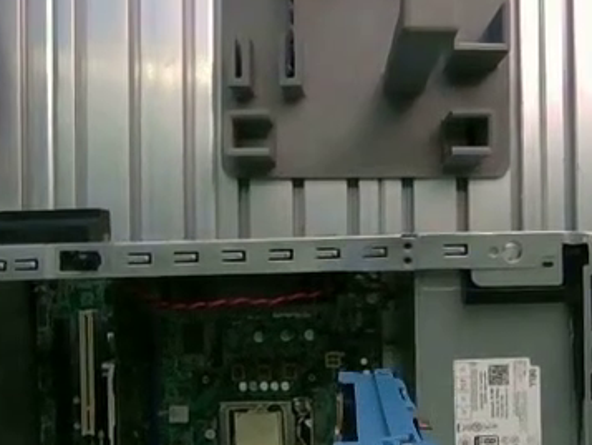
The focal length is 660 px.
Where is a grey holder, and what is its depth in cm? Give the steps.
Position in the image: (367, 10)
Edge pixels: (219, 25), (511, 21)
Span in the image = √((511 − 219)² + (25 − 21)²) = 292 px
Physical span ≈ 20.3 cm
Depth = focal length × physical span / span in the image = 660 × 20.3 / 292 = 45.9 cm
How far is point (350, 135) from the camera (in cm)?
47.0
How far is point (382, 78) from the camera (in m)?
0.469
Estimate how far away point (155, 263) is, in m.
0.304
